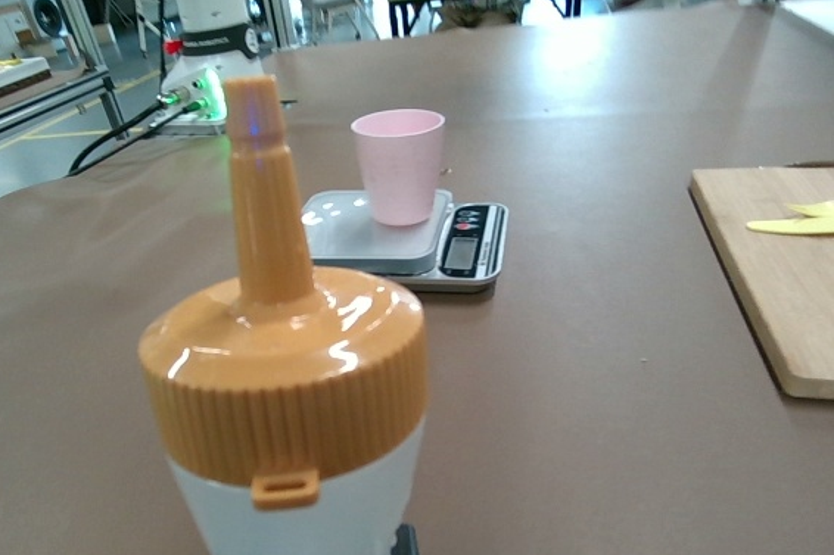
Query: length the pink cup at pixel <400, 142> please
In centimetres, please.
Result: 10.1 cm
Query: Tell me if the pink cup at pixel <400, 142> would slide into a 3 cm opening without touching the sides. Write 1 for yes and 0 for no.
Result: 0
